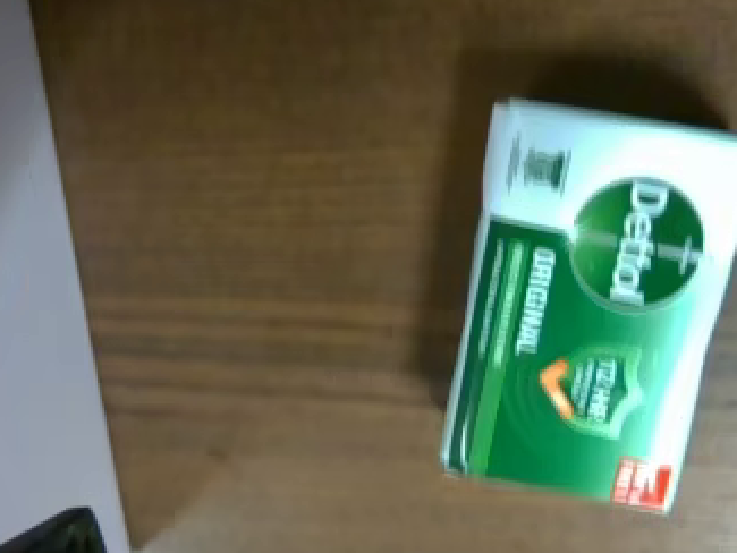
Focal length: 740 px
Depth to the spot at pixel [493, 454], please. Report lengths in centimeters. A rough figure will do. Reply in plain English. The distance from the camera to the spot at pixel [493, 454] is 17cm.
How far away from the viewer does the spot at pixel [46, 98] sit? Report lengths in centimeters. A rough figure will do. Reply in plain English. In camera coordinates, the spot at pixel [46, 98] has a depth of 21cm.
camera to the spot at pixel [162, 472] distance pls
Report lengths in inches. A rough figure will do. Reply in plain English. Along the camera's viewing axis, the spot at pixel [162, 472] is 9in out.
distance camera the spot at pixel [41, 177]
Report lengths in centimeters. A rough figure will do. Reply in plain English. Looking through the camera, the spot at pixel [41, 177] is about 20cm away.
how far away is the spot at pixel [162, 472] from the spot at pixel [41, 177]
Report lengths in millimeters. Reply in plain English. The 3D distance between the spot at pixel [41, 177] and the spot at pixel [162, 472] comes to 91mm.
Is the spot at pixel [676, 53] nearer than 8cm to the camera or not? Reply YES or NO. NO
